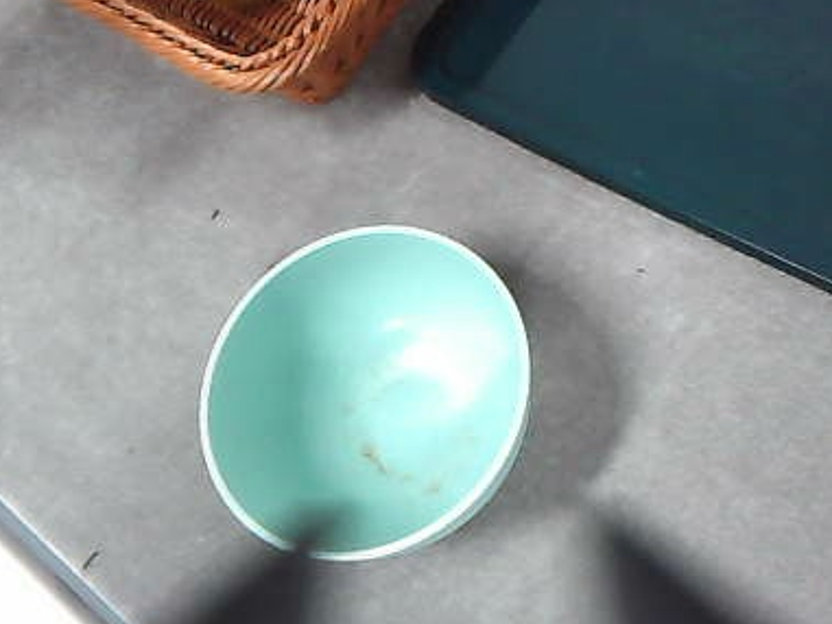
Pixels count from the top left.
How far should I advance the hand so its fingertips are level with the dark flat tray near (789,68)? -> Around 29.8 centimeters.
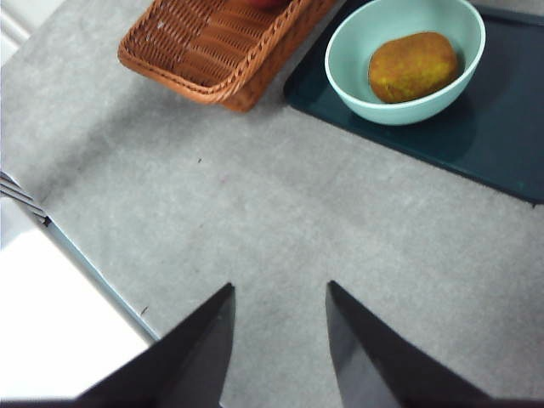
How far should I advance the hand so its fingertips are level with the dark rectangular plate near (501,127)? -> Around 20.1 centimeters.
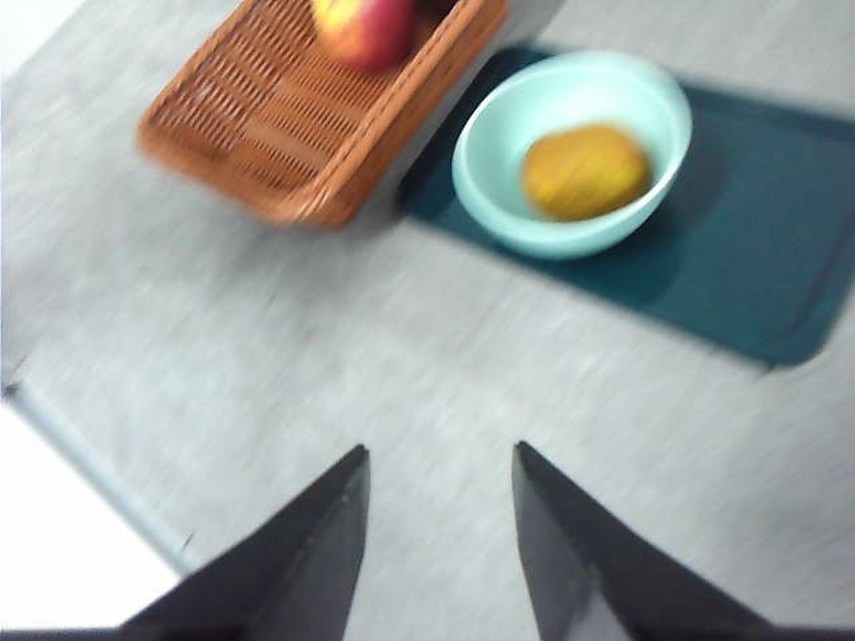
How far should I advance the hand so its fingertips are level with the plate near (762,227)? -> Around 21.9 centimeters.
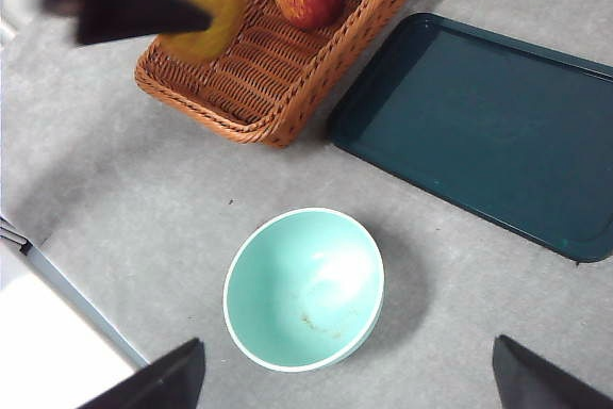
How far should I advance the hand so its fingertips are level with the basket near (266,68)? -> Around 42.1 centimeters.
